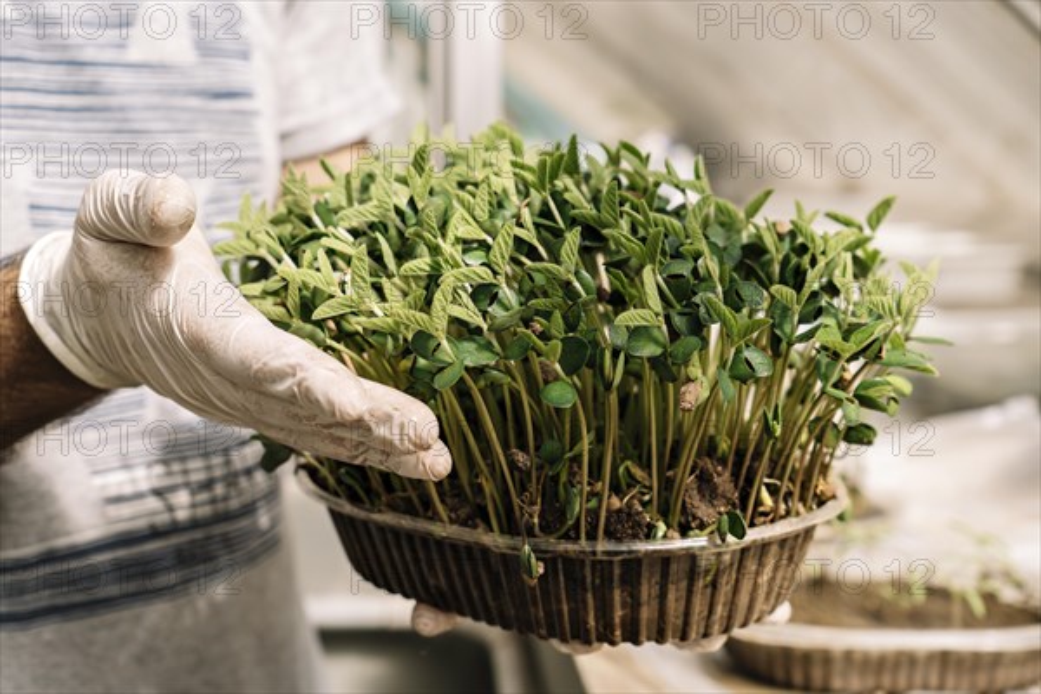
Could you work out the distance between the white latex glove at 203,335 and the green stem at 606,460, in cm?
I'd say 15.5 centimeters.
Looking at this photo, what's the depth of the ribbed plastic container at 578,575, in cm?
60.9 centimeters.
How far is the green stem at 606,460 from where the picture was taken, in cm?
Depth: 59.9 centimeters.
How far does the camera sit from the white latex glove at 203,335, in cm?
Maybe 58.4 centimeters.
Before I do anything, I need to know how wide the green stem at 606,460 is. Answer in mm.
Roughly 3 millimeters.
